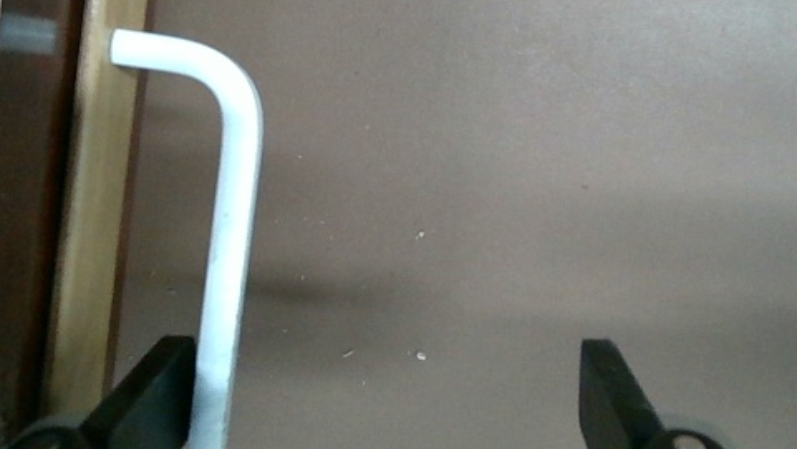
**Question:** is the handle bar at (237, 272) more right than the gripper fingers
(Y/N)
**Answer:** N.

